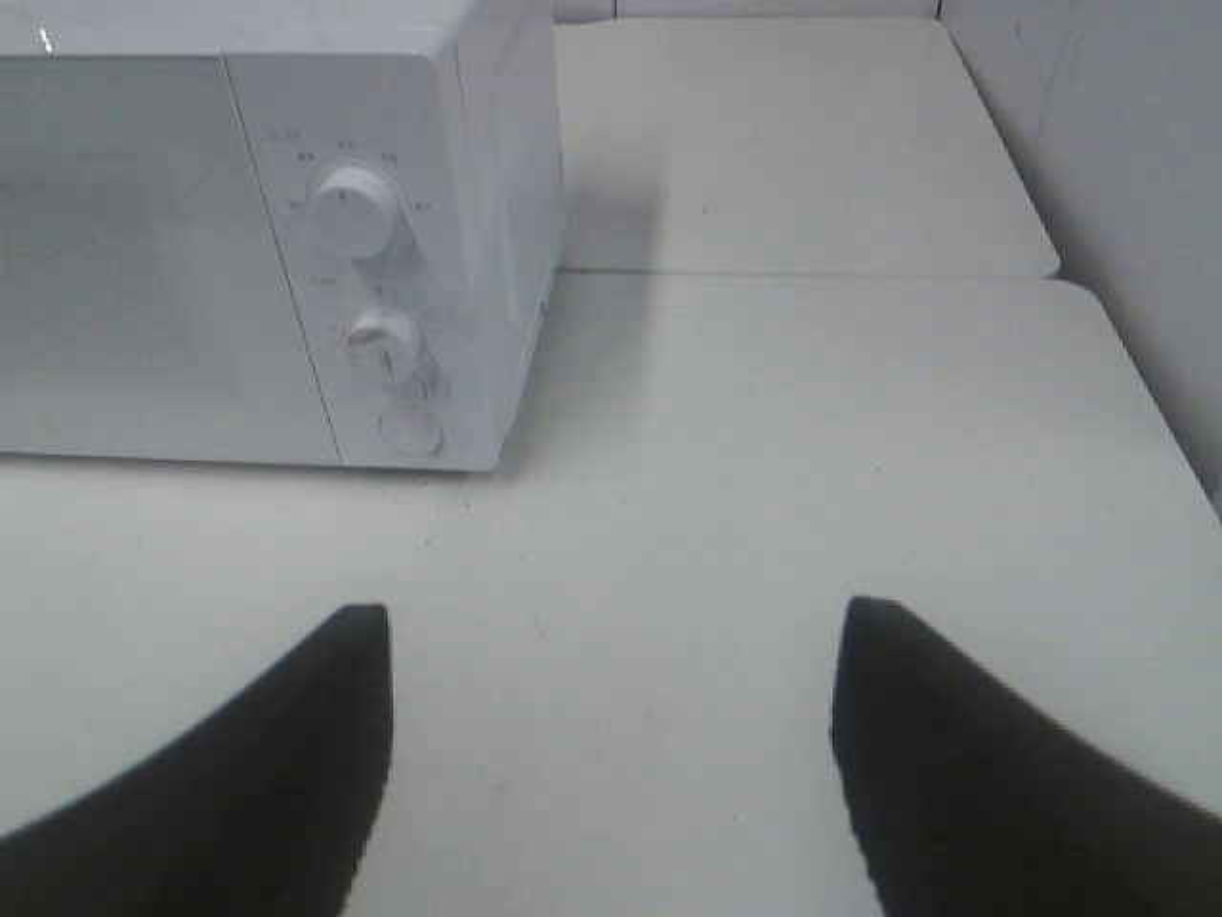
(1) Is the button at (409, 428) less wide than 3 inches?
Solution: yes
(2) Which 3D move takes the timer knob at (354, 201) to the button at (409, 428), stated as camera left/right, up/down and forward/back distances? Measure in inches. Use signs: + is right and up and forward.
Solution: (+0.1, -4.0, +4.2)
